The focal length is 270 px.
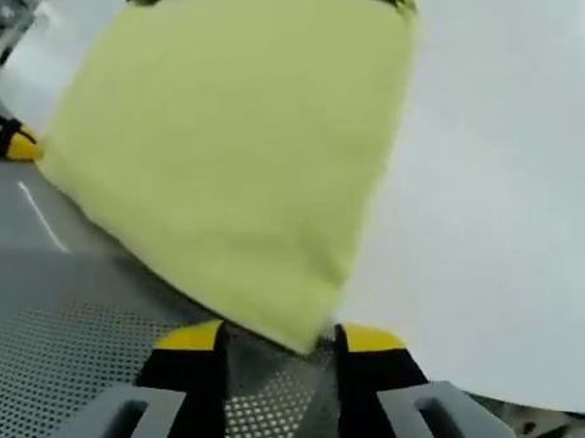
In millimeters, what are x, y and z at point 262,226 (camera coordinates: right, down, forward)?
(-15, 4, 137)

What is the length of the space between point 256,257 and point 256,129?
0.072 meters

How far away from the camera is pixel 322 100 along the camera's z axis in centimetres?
14.2

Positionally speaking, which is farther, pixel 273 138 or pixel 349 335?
pixel 273 138

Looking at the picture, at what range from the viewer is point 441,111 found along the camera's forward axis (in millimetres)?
127

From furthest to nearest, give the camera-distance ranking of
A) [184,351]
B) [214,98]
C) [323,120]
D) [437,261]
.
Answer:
1. [214,98]
2. [323,120]
3. [437,261]
4. [184,351]

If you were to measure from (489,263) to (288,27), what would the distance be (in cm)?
19.4

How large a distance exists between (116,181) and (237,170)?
0.102m

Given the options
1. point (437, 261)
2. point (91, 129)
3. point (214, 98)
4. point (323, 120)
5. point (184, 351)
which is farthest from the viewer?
point (91, 129)

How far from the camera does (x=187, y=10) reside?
0.637 ft

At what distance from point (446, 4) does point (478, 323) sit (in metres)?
0.222

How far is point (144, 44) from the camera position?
19.8cm

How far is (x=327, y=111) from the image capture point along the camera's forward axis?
14.0cm

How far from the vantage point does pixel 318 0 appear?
160 millimetres

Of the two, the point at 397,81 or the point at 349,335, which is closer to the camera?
the point at 349,335

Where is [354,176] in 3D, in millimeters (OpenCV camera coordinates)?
(30, -21, 131)

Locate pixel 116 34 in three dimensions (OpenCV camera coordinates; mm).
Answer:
(-212, -222, 221)

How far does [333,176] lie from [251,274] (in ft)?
0.208

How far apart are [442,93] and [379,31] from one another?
0.061 metres

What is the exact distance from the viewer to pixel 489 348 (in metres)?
0.100

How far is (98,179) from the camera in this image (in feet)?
0.577

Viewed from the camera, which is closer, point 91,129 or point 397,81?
point 397,81

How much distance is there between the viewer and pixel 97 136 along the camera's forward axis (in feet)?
0.612
